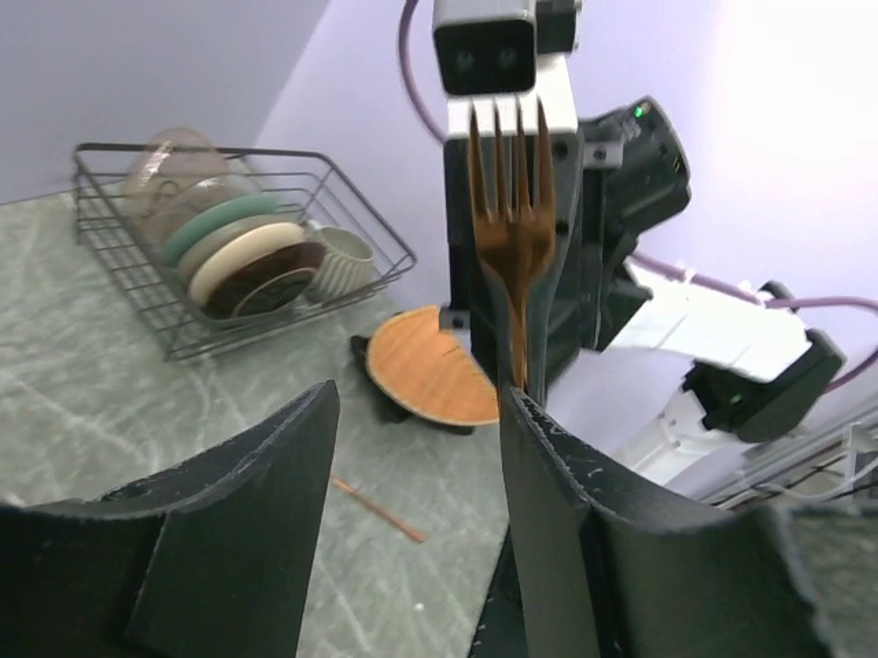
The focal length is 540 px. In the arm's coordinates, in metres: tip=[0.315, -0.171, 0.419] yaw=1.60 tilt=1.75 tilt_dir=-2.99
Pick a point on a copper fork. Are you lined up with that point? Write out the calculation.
Copper fork: at (513, 232)
Where the gripper would land, going straight down: below the picture
Gap right in the picture ≈ 0.025 m
Gap up in the picture ≈ 0.082 m
Picture right, in the arm's axes = (cos(yaw), sin(yaw)) = (cos(1.60), sin(1.60)) = (-0.029, 1.000)
Picture up, in the arm's axes = (-sin(yaw), cos(yaw)) = (-1.000, -0.029)
Move = gap right × picture right + gap up × picture up = 0.025 × (-0.029, 1.000) + 0.082 × (-1.000, -0.029) = (-0.083, 0.023) m
Target = tip + move = (0.315, -0.171) + (-0.083, 0.023) = (0.232, -0.148) m
Length of the move = √((-0.083)² + 0.023²) = 0.086 m
Lined up (within 0.02 m)? 0.086 ≥ 0.02, so no
